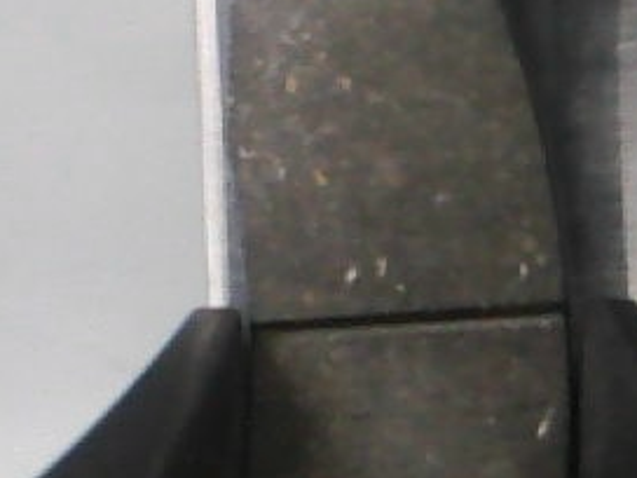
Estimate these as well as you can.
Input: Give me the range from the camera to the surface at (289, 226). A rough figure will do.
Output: The camera is separated from the surface at (289, 226) by 12 cm.
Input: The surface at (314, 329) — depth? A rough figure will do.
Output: Looking through the camera, the surface at (314, 329) is about 12 cm away.
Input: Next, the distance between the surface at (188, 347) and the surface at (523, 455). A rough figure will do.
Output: Between the surface at (188, 347) and the surface at (523, 455), the distance is 4 cm.
